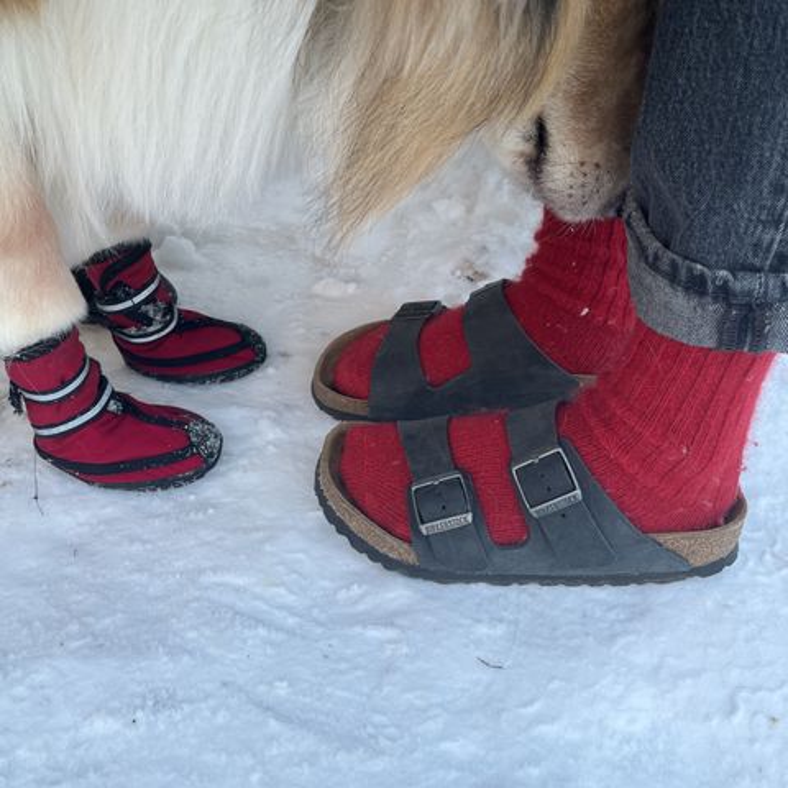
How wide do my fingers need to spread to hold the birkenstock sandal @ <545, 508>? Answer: Approximately 10.8 cm.
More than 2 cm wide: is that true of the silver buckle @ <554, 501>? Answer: Yes.
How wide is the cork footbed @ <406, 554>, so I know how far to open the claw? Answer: Approximately 9.5 cm.
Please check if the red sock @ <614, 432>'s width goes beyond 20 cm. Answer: No.
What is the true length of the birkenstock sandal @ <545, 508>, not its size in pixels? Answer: Approximately 25.6 cm.
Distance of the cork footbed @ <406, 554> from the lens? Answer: Approximately 89.3 cm.
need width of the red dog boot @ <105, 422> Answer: Approximately 5.9 cm.
